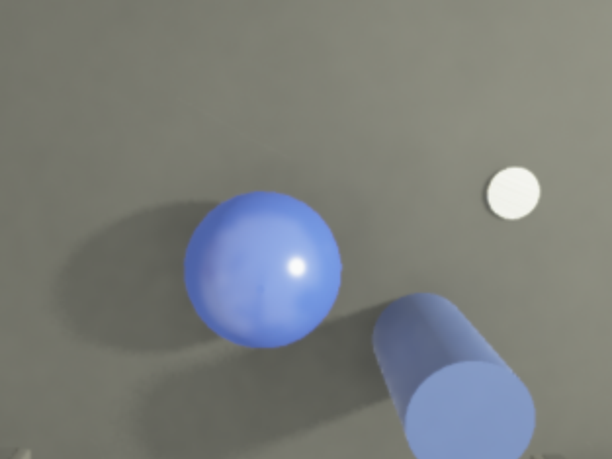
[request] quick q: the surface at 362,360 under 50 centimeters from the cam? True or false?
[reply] True.
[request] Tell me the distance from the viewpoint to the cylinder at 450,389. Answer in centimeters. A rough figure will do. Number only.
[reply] 21
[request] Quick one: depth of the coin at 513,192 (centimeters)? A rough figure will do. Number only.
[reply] 28
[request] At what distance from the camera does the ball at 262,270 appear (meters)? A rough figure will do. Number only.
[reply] 0.23
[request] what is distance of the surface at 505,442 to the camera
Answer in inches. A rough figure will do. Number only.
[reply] 8
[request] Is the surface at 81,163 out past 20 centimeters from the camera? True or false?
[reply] True.
